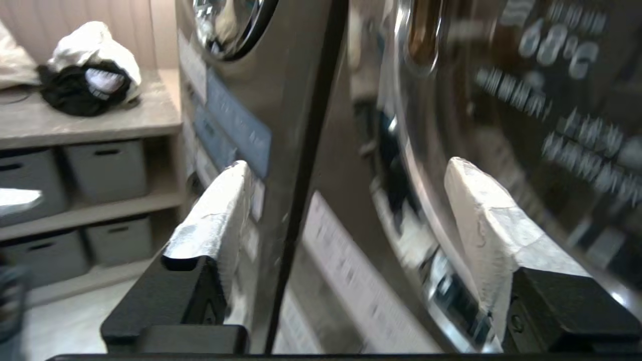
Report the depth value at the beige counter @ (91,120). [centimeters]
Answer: Close to 107.7 cm.
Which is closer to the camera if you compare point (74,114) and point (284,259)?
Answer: Point (284,259).
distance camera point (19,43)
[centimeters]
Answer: 118.0 cm or so.
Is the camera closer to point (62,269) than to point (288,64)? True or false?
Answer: False
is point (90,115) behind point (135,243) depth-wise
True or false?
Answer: False
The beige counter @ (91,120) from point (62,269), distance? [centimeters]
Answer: About 77.6 cm apart.
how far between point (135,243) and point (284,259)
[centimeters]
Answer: Close to 118.3 cm.
